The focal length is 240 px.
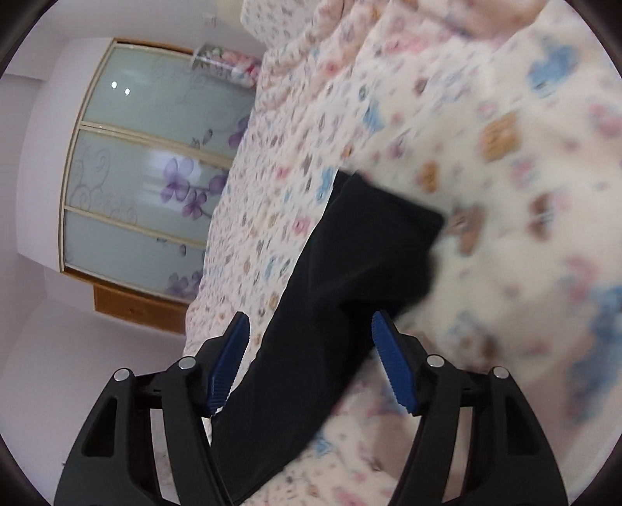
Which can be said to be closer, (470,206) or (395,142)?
(470,206)

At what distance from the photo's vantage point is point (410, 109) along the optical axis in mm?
167

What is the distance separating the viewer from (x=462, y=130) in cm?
11.5

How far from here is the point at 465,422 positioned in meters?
0.077

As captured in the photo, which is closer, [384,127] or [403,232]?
[403,232]

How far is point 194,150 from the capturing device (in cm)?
180.1

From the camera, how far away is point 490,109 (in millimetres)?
91

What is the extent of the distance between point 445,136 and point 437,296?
107mm

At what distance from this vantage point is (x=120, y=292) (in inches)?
78.75

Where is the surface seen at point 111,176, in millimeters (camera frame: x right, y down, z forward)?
(-1848, -719, 1561)

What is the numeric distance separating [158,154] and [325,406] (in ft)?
7.454

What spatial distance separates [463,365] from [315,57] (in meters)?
0.643

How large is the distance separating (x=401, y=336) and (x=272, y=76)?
102.1 centimetres

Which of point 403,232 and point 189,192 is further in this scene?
point 189,192

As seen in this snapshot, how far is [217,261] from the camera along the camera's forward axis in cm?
107.4

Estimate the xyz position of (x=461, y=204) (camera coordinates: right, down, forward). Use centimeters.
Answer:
(9.1, -3.0, 12.2)

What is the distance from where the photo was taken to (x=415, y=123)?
0.161 m

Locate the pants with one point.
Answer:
[369,241]
